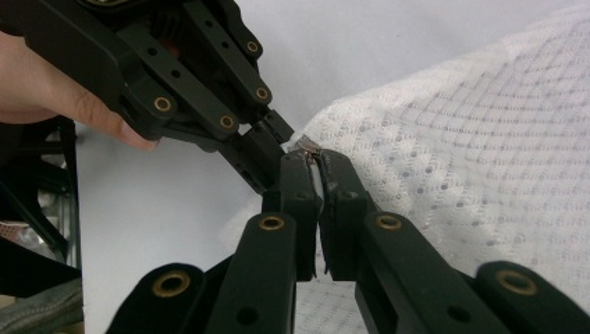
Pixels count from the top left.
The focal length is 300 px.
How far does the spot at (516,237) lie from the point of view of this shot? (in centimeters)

About 12.0 centimeters.

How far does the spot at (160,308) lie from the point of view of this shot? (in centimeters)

About 4.9 centimeters.

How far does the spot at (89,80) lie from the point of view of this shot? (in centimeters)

About 10.1 centimeters.

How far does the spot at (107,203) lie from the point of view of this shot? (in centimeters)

About 21.4 centimeters.

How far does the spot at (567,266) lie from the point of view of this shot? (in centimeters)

About 11.3 centimeters.

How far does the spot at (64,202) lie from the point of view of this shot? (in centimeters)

About 112.1 centimeters.

